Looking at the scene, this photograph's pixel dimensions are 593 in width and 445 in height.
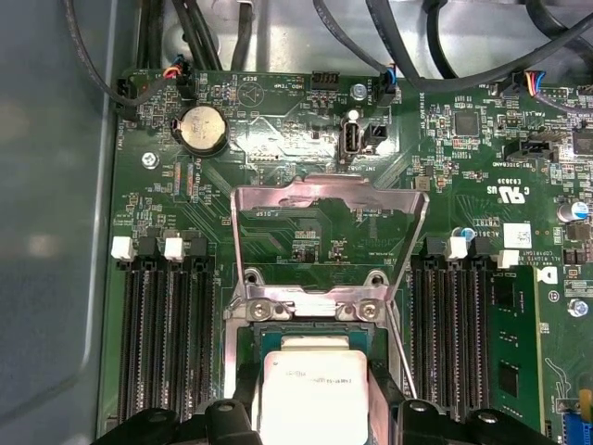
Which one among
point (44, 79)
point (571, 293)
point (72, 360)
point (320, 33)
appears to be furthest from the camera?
point (320, 33)

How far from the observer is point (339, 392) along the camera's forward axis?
14.5 centimetres

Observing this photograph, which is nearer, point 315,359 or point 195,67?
point 315,359

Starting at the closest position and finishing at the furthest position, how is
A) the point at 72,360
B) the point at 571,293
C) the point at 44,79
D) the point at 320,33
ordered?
the point at 44,79, the point at 72,360, the point at 571,293, the point at 320,33

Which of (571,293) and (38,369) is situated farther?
(571,293)

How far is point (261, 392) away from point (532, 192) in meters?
0.152

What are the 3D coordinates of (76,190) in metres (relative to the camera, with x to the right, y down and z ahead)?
(-0.083, -0.014, 0.139)

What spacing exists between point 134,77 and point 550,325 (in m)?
0.221

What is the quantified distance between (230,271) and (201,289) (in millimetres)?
14

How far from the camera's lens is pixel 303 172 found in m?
0.168

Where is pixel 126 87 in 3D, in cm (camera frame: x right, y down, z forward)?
(-7.3, -6.0, 15.9)

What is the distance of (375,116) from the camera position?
17.2 cm

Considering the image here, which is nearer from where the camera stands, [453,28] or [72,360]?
[72,360]

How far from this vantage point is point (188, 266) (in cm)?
15.6

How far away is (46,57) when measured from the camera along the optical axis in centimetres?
11.9

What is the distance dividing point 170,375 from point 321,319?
68mm

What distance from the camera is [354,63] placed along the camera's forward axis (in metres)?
0.188

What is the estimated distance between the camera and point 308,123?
170 mm

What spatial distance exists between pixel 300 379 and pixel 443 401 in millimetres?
64

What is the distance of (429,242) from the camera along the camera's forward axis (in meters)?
0.150

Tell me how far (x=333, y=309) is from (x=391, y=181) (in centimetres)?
6.4

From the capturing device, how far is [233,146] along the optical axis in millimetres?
168

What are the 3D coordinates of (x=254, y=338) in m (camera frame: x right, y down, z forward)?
(-0.017, 0.047, 0.155)
